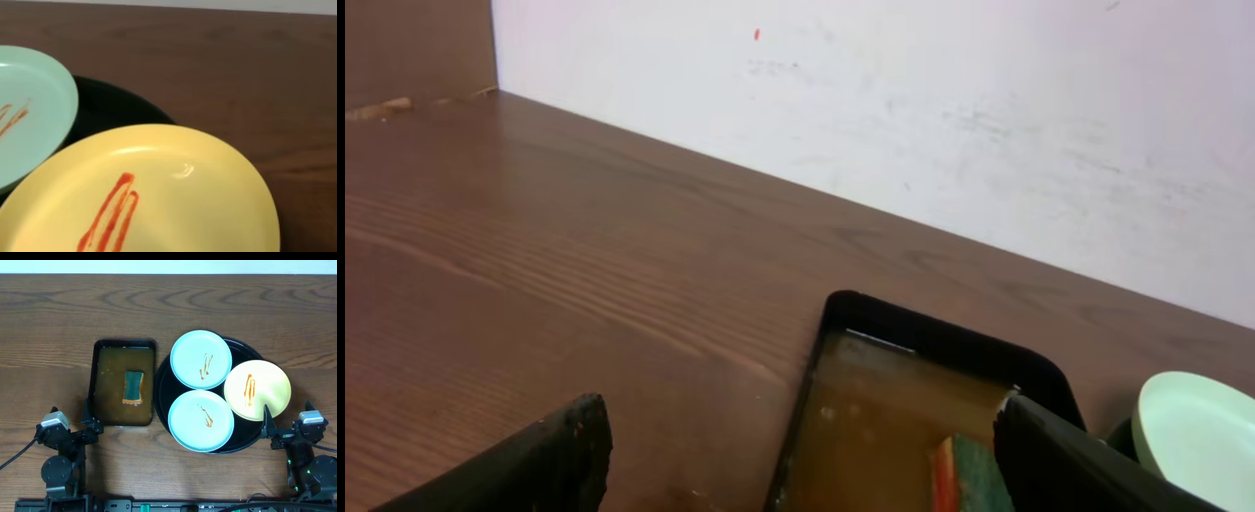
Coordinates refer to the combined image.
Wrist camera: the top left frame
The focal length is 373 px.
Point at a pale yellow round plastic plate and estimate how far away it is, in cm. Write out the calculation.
Location: (186, 206)
Opposite edges: (2, 205), (274, 205)
Span in pixels = 274 - 2 = 272 px
Actual span ~ 17.8 cm
Depth = focal length * actual span / span in pixels = 373 * 17.8 / 272 = 24.4 cm
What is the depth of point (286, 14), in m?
0.554
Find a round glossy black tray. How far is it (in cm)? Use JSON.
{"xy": [122, 103], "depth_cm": 36.6}
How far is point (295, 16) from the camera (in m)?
0.546
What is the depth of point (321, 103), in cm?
37.9
